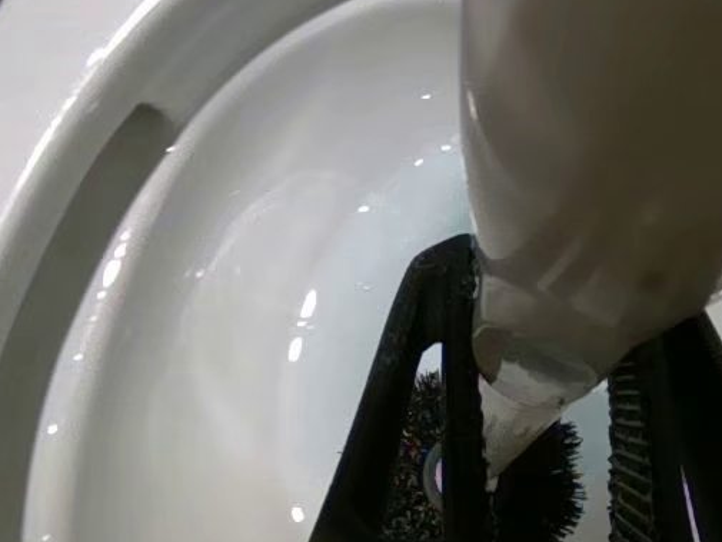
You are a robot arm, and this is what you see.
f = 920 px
Input: What distance is the spot at [179, 326] from the camera at?
[a] 6.2 inches
[b] 3.8 inches
[c] 10.0 inches
[d] 16.3 inches
Output: d
Input: What distance is the spot at [318, 355] from the camera at?
[a] 3.0 inches
[b] 5.4 inches
[c] 17.6 inches
[d] 9.7 inches
Output: c
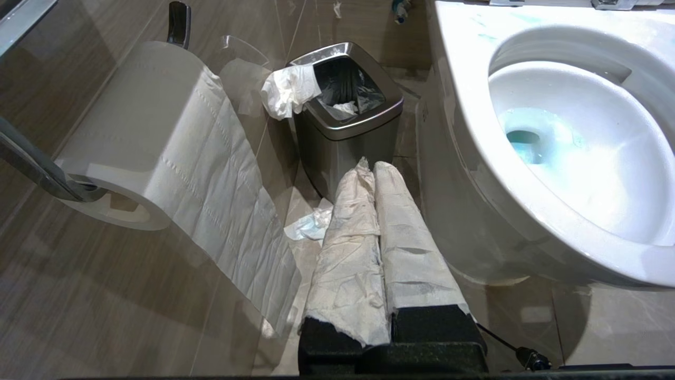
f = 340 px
Input: What distance is the spot at [353, 85] from the camera at?
[a] 110.0 inches
[b] 29.5 inches
[c] 56.9 inches
Output: b
Input: What distance is the spot at [78, 81] from the camera at?
[a] 9.2 inches
[b] 17.0 inches
[c] 31.4 inches
Output: a
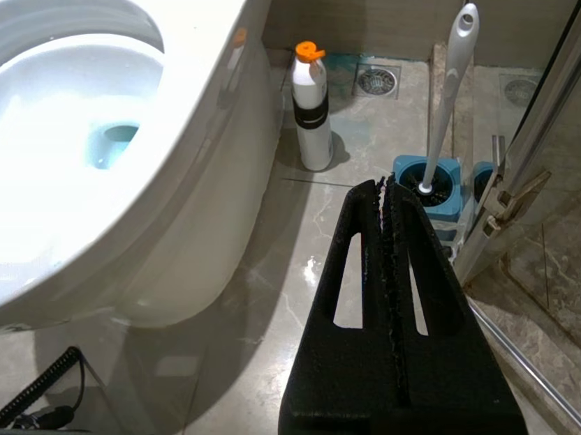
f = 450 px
Input: What distance is the spot at [125, 131] from the camera at?
[a] 13.2 inches
[b] 26.9 inches
[c] 6.4 inches
[d] 55.0 inches
Output: b
Input: What distance is the spot at [116, 102] from the camera at?
[a] 26.1 inches
[b] 39.3 inches
Output: a
